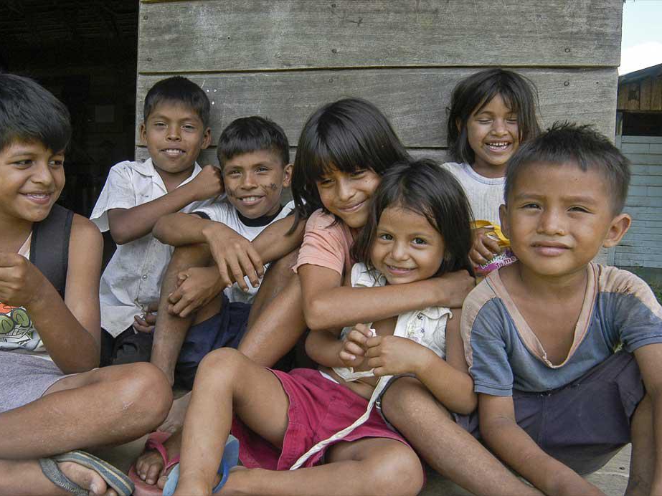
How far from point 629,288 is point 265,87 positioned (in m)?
1.74

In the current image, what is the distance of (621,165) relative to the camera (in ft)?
5.50

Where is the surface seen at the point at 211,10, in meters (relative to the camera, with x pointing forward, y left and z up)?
(2.81, 0.53, 1.06)

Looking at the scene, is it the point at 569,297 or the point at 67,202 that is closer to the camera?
the point at 569,297

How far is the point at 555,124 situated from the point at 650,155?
7.75 m

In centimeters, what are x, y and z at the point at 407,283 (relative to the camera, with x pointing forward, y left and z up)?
(187, -22, -10)

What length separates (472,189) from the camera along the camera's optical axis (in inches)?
94.4

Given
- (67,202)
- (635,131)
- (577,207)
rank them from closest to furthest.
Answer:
(577,207)
(67,202)
(635,131)

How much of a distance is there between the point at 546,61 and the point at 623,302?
1277 mm

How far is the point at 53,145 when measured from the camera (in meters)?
1.82

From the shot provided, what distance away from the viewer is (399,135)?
2.69m

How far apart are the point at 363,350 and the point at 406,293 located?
0.27 metres

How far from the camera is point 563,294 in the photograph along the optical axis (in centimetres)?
170

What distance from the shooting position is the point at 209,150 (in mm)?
2870

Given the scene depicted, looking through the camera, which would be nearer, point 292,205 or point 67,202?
point 292,205

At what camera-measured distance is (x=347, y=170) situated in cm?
204

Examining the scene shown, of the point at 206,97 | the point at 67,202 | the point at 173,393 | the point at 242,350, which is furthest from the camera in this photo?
the point at 67,202

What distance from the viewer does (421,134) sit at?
8.79ft

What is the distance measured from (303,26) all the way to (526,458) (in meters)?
1.97

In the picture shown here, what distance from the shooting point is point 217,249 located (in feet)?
6.87

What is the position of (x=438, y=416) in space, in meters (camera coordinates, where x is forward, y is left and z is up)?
(1.62, -0.27, -0.43)

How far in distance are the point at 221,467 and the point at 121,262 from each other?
1.42 m

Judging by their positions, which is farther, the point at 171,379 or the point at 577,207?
the point at 171,379
